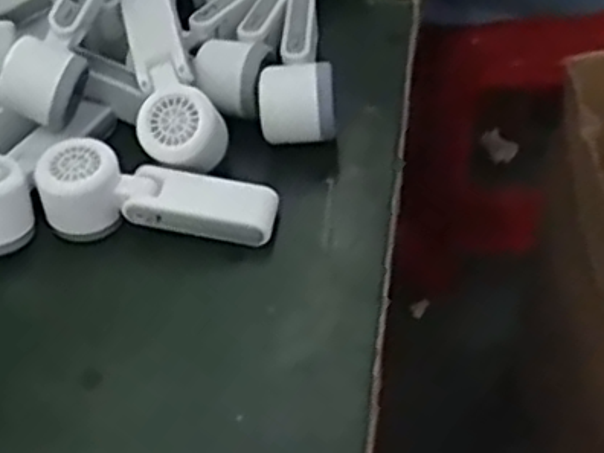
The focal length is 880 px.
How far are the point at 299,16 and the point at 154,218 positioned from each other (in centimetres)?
22.4

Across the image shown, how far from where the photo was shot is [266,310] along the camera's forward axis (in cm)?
57.0

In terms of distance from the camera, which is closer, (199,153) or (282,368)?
(282,368)

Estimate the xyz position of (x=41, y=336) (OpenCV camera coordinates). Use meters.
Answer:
(-0.172, 0.072, 0.569)

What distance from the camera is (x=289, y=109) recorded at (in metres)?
0.666

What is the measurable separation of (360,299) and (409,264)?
103.6 centimetres

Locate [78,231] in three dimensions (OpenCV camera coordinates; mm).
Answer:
(-159, 3, 617)

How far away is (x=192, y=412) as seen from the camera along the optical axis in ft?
1.785

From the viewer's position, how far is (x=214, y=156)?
636mm

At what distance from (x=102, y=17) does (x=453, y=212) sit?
0.884 m

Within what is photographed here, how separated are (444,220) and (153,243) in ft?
3.056

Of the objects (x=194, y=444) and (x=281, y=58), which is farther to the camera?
(x=281, y=58)

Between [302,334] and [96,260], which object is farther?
[96,260]

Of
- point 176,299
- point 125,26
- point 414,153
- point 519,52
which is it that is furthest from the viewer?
point 414,153

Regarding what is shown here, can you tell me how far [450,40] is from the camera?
1186mm

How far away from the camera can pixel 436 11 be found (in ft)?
3.891

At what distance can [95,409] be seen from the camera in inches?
21.39

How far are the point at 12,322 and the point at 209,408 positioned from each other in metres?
0.147

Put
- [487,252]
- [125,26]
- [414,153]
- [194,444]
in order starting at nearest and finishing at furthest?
1. [194,444]
2. [125,26]
3. [414,153]
4. [487,252]

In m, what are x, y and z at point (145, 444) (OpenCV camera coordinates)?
(-0.096, 0.134, 0.535)

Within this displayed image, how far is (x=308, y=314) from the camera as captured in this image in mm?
564

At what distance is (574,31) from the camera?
113.7cm

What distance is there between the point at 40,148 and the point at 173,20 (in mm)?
141
